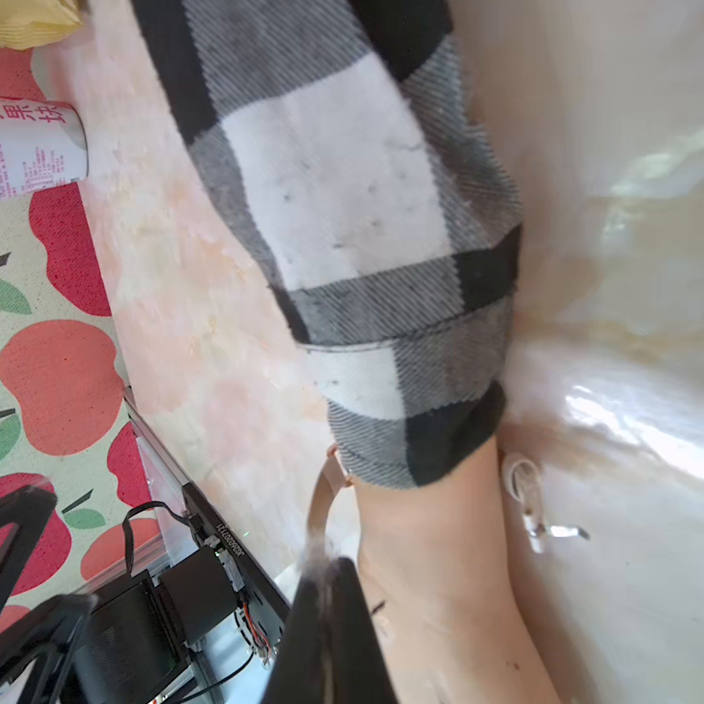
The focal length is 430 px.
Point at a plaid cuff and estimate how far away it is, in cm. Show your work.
Pixel: (360, 188)
Edge pixels: (240, 242), (490, 149)
Apparent size = sqrt((490 - 240)^2 + (242 - 149)^2) = 267 px
Real size ≈ 5.4 cm
Distance from the camera = focal length * real size / apparent size = 430 * 5.4 / 267 = 8.7 cm
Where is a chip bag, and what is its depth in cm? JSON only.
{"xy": [16, 11], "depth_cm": 29.8}
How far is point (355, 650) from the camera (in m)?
0.070
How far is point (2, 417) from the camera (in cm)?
54.6
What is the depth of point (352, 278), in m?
0.086
